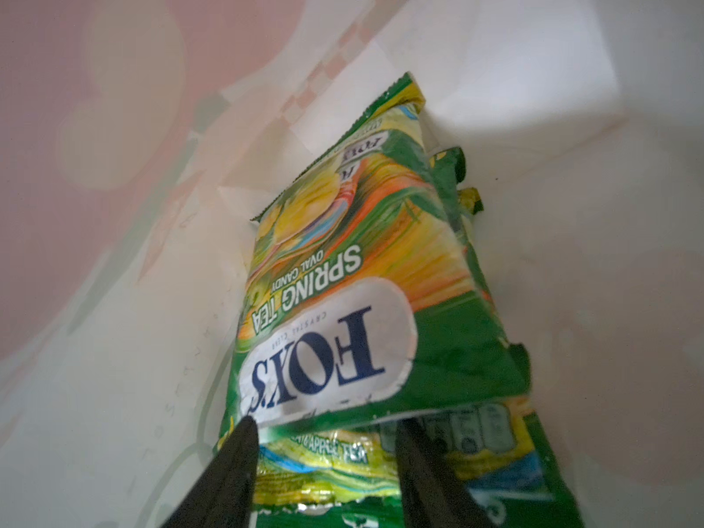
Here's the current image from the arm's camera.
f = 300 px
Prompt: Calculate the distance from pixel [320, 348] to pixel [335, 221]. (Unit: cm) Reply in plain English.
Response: It comes to 5.2cm.

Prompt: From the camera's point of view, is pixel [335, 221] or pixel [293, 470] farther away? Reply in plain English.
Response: Pixel [335, 221] sits farther back.

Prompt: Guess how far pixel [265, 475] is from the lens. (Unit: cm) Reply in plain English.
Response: 10.5cm.

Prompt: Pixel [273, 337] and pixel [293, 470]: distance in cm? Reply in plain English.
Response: Around 4.4cm, point to point.

